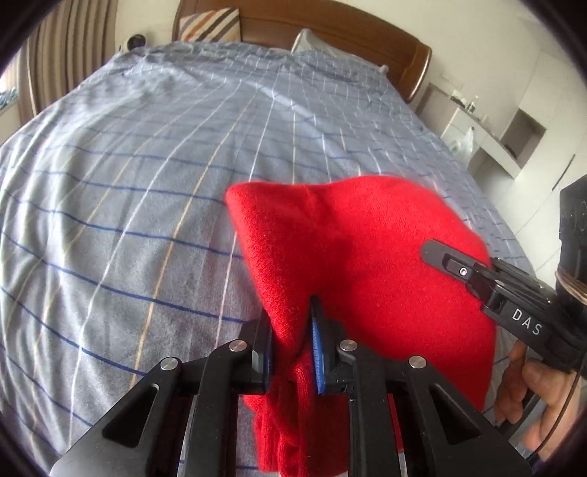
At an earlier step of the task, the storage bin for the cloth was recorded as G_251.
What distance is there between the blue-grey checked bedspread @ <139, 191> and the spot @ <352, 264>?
It's about 20.2 cm.
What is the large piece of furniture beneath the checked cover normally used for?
Sleeping or resting.
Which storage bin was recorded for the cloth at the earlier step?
The storage bin recorded for the cloth was G_251.
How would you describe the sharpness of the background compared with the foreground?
The background is softer and slightly blurred.
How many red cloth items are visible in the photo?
There is one red cloth item visible.
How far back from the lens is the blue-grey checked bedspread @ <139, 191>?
About 18.0 cm.
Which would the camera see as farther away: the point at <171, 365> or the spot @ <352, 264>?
Farther: the spot @ <352, 264>
